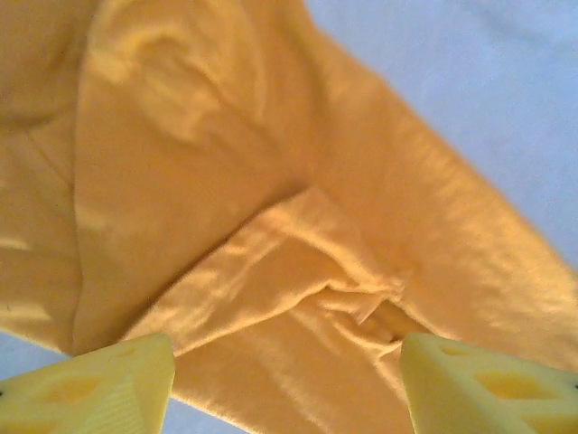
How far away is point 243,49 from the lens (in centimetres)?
19.2

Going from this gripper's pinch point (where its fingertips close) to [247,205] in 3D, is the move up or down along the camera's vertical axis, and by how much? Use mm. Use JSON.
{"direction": "up", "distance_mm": 42}

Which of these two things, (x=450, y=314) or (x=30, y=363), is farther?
(x=450, y=314)

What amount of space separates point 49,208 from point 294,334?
14.9cm

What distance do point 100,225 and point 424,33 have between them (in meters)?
0.226

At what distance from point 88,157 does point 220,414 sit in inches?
6.27

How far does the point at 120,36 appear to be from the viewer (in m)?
0.173

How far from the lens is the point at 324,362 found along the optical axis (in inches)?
8.81

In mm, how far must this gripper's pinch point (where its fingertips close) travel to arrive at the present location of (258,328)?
120

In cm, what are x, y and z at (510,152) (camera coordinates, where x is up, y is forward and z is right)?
(4.8, 25.9, 16.7)

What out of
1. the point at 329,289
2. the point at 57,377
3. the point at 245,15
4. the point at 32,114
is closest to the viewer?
the point at 57,377

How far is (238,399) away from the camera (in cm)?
20.8

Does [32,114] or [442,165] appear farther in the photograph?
[442,165]

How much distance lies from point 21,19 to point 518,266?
0.345m

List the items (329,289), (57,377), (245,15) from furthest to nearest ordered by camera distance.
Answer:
(329,289) → (245,15) → (57,377)

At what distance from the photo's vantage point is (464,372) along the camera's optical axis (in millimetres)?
69

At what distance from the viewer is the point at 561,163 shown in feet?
0.906

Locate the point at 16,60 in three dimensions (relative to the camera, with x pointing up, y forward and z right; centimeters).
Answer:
(7.2, 16.1, -12.2)

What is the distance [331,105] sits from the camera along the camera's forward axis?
0.691 feet

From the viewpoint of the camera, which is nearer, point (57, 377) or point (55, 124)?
point (57, 377)

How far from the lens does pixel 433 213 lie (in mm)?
241

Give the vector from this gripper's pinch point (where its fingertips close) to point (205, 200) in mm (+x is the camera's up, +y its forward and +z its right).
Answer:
(45, 99, -43)

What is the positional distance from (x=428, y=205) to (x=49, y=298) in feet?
0.749

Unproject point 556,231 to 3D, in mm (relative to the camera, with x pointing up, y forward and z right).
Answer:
(-10, 281, 219)

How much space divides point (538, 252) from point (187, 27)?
0.296 metres

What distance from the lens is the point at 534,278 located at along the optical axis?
277 mm

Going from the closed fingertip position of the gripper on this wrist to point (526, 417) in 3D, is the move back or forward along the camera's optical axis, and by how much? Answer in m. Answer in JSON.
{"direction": "back", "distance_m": 0.035}
